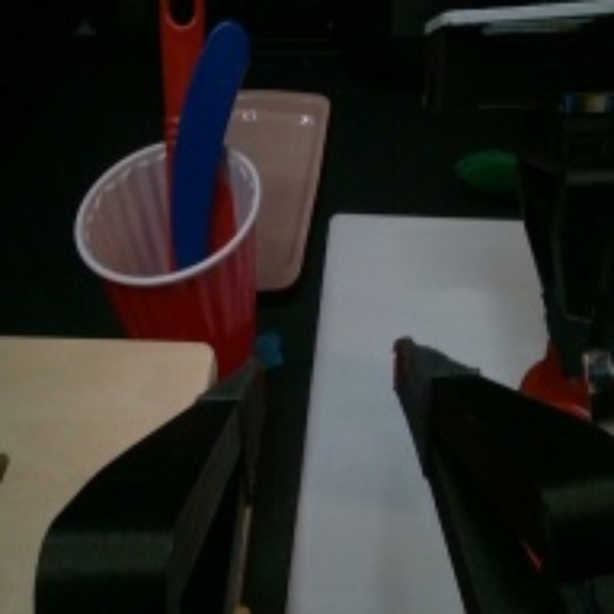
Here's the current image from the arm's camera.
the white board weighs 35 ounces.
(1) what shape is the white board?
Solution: it's a flat rectangle with rounded corners.
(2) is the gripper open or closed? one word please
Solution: open
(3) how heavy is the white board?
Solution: 35 ounces
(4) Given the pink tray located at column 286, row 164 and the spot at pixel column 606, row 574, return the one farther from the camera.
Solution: pink tray located at column 286, row 164
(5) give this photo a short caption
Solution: gripper near a cup of utensils
